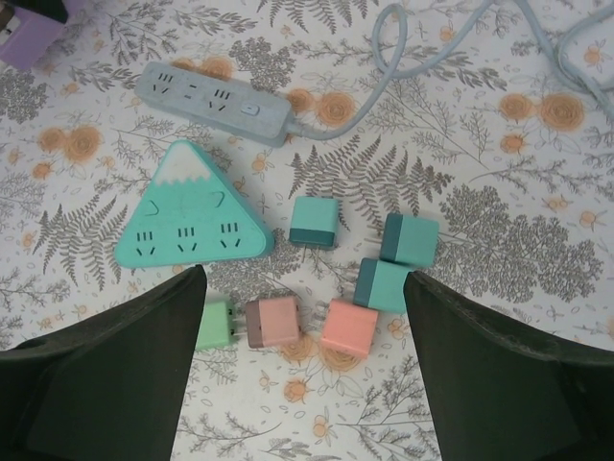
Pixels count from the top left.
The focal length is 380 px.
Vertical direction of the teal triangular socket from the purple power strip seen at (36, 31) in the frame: down
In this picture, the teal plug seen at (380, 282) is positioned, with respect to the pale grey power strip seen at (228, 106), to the right.
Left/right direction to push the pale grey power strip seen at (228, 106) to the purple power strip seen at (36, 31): left.
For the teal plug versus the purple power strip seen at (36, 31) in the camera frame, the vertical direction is down.
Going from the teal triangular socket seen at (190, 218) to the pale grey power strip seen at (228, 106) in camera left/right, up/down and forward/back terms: 3 centimeters right, 11 centimeters up and 3 centimeters forward.
